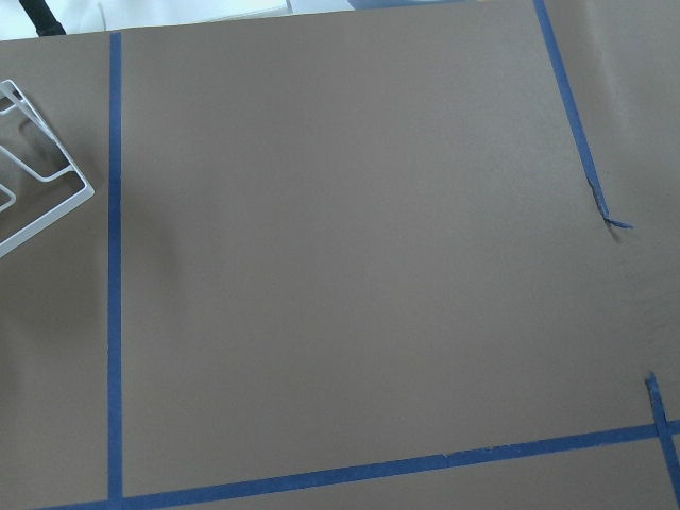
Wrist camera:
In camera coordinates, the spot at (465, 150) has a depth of 42.7 cm.
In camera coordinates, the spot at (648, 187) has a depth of 42.3 cm.
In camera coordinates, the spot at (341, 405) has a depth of 36.6 cm.
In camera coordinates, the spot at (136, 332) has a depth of 37.6 cm.
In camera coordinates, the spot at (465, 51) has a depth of 45.5 cm.
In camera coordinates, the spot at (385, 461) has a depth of 35.6 cm.
